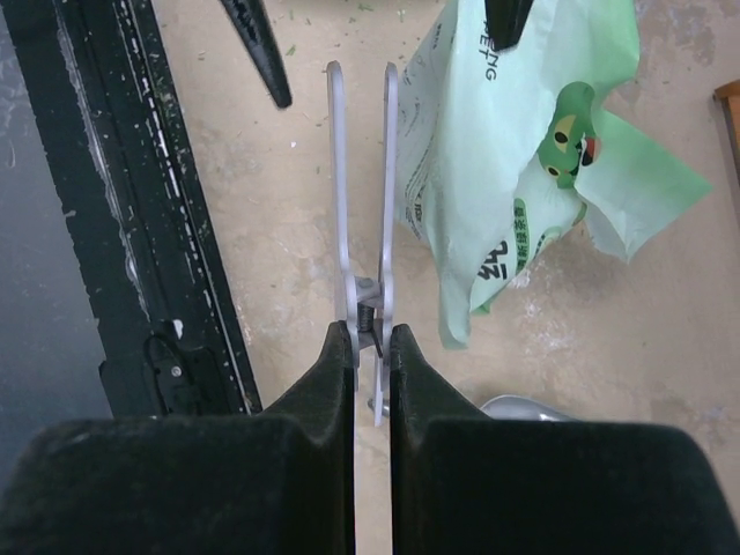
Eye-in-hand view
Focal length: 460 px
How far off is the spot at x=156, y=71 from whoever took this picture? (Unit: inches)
That's 17 inches.

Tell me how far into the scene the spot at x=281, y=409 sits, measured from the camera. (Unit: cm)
It's roughly 8 centimeters from the lens.

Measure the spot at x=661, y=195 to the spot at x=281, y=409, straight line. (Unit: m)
My estimate is 0.38 meters.

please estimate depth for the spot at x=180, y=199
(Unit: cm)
It's 44 centimeters away.

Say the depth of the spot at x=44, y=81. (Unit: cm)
Estimated at 43 centimeters.

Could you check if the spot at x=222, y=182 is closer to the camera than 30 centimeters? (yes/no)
no

